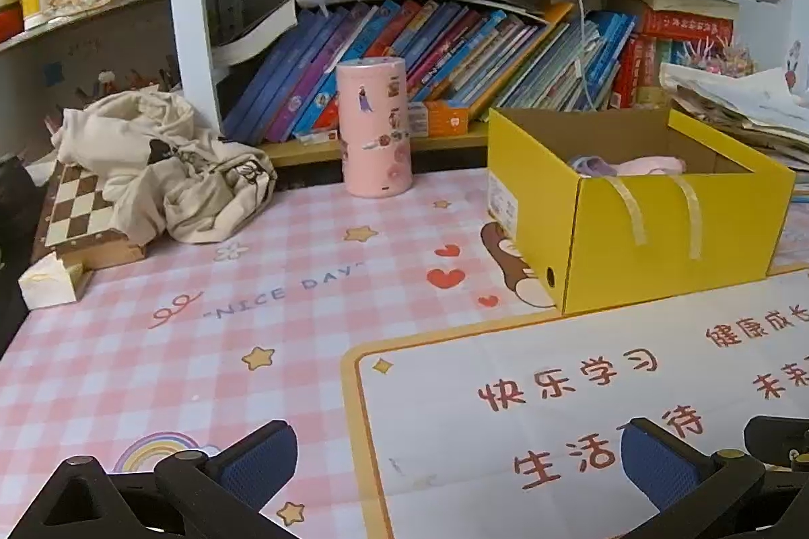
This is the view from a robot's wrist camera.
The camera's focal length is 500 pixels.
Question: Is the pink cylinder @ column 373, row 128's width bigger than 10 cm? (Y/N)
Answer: N

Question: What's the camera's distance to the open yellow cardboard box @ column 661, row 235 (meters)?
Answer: 0.38

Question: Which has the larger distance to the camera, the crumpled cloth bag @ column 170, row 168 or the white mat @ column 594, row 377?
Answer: crumpled cloth bag

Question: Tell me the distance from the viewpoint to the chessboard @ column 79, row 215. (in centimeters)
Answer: 45

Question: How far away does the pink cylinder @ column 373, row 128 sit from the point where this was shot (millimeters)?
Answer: 550

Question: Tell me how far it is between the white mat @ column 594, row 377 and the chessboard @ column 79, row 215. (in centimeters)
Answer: 57

